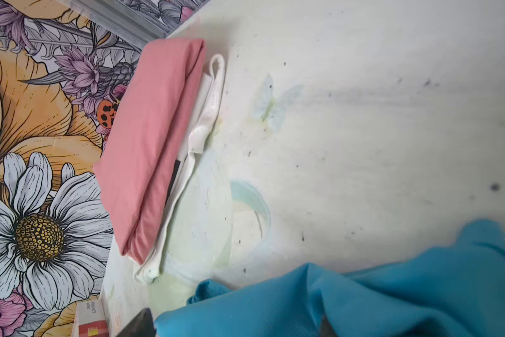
the white t-shirt at x=202, y=127 relative offset (hand frame) (centimeters; use signs: + is right and down and forward):
-3.7, -4.9, 15.5
